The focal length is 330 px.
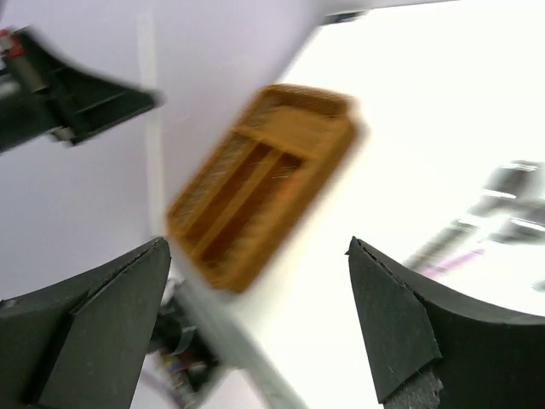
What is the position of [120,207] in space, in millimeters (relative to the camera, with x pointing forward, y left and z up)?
(756, 347, 5)

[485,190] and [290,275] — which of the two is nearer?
[485,190]

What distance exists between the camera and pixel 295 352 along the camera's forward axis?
460 mm

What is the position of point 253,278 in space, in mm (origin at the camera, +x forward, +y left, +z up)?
(561, 33, -115)

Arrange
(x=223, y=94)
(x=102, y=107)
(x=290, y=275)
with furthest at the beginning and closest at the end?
(x=223, y=94), (x=290, y=275), (x=102, y=107)

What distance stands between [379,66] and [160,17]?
0.449m

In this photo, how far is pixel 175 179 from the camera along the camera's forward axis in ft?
2.658

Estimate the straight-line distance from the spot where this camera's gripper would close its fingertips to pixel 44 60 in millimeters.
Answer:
269

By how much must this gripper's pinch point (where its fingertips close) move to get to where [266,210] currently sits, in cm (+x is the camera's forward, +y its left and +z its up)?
(46.8, 0.4, 1.4)

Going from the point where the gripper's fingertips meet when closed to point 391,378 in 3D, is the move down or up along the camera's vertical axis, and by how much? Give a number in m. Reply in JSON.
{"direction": "down", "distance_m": 0.033}

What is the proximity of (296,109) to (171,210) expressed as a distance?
1.138ft

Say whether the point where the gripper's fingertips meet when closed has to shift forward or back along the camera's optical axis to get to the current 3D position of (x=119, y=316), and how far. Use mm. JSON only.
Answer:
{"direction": "back", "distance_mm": 49}

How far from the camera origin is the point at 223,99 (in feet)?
2.651

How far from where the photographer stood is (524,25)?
496 millimetres

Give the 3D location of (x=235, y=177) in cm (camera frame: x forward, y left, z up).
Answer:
(68.1, 7.6, 6.5)

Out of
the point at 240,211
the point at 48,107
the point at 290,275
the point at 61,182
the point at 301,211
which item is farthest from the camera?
the point at 61,182

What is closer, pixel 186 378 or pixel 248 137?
pixel 186 378

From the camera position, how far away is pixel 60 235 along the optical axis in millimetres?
703

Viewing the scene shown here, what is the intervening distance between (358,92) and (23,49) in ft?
1.749

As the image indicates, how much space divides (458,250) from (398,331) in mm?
362

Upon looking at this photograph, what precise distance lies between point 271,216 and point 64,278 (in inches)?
20.84

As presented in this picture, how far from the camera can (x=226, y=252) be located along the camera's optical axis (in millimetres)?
621

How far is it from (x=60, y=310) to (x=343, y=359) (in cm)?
40.7

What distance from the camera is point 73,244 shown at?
725 millimetres

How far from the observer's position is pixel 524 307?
33.8 cm

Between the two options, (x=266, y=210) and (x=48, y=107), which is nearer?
(x=48, y=107)

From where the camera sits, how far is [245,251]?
0.526 meters
